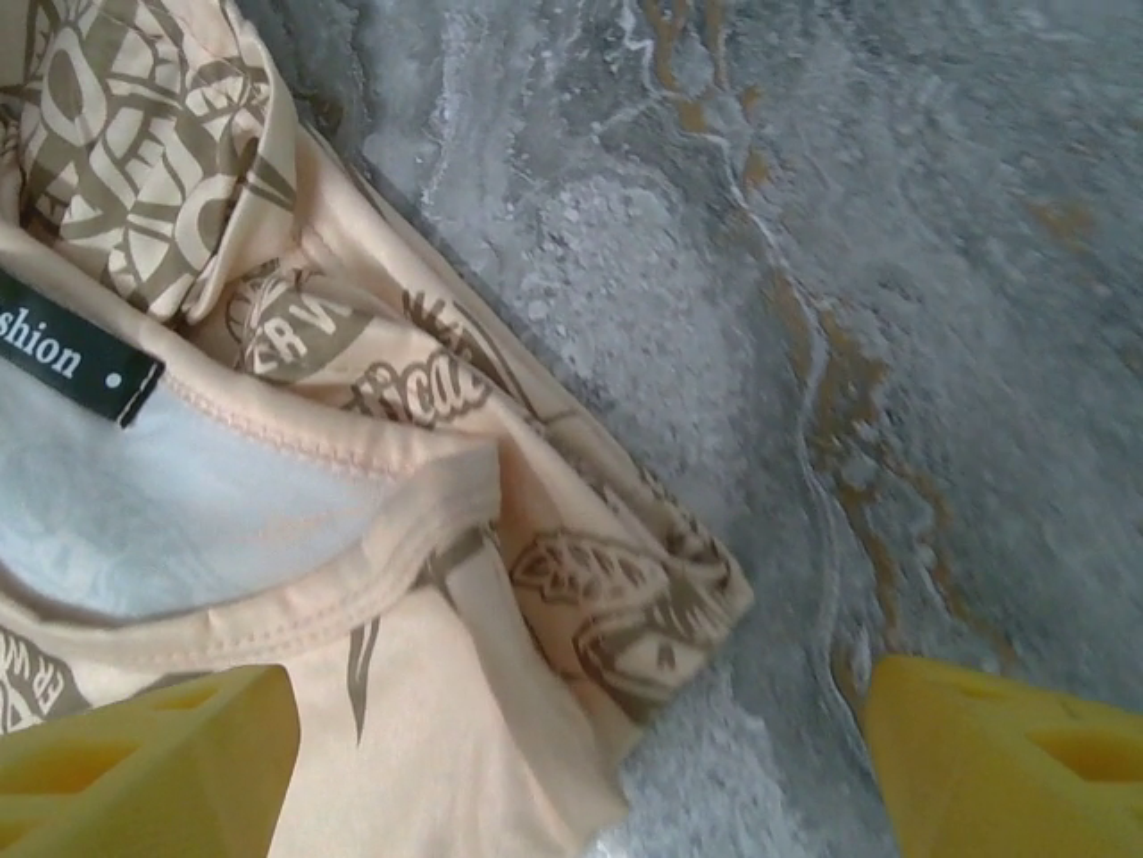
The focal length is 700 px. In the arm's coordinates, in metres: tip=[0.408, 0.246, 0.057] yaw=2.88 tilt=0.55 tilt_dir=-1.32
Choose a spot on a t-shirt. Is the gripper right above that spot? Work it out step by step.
T-shirt: pixel (343, 487)
Spot straight below the gripper: (619, 649)
Error right in the picture ≈ -0.051 m
Error up in the picture ≈ 0.027 m
Picture right, in the arm's axes = (cos(yaw), sin(yaw)) = (cos(2.88), sin(2.88)) = (-0.966, 0.259)
Picture up, in the arm's axes = (-sin(yaw), cos(yaw)) = (-0.259, -0.966)
Move = error right × picture right + error up × picture up = -0.051 × (-0.966, 0.259) + 0.027 × (-0.259, -0.966) = (0.042, -0.039) m
New position = tip + move = (0.408, 0.246) + (0.042, -0.039) = (0.450, 0.207) m
Distance to move = √(0.042² + (-0.039)²) = 0.057 m
Lined up (within 0.02 m)? 0.057 ≥ 0.02, so no
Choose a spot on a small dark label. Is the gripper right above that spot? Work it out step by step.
Small dark label: pixel (58, 347)
Spot straight below the gripper: (619, 649)
Error right in the picture ≈ -0.113 m
Error up in the picture ≈ 0.056 m
Picture right, in the arm's axes = (cos(yaw), sin(yaw)) = (cos(2.88), sin(2.88)) = (-0.966, 0.259)
Picture up, in the arm's axes = (-sin(yaw), cos(yaw)) = (-0.259, -0.966)
Move = error right × picture right + error up × picture up = -0.113 × (-0.966, 0.259) + 0.056 × (-0.259, -0.966) = (0.095, -0.083) m
New position = tip + move = (0.408, 0.246) + (0.095, -0.083) = (0.503, 0.163) m
Distance to move = √(0.095² + (-0.083)²) = 0.126 m
Lined up (within 0.02 m)? 0.126 ≥ 0.02, so no
